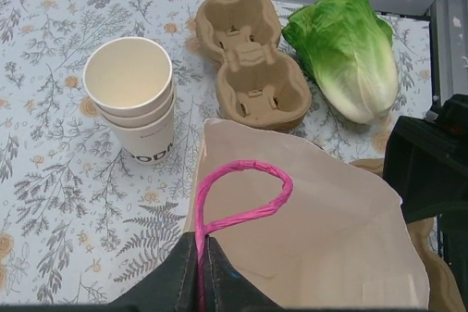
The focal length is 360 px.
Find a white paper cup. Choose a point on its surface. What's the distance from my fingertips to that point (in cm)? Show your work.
Where the fingertips would meet: at (200, 243), depth ≈ 14.9 cm
White paper cup: at (128, 73), depth ≈ 37.4 cm
Forward = object depth − fingertip depth = 37.4 − 14.9 = 22.5 cm
Right of the fingertips ≈ -7.7 cm
Down from the fingertips ≈ -14.8 cm
Straight-line distance = √(forward² + right² + down²) = √(22.5² + (-7.7)² + (-14.8)²) = 28.0 cm
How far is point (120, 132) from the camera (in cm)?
38.5
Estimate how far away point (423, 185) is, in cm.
23.1
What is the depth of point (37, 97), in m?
0.517
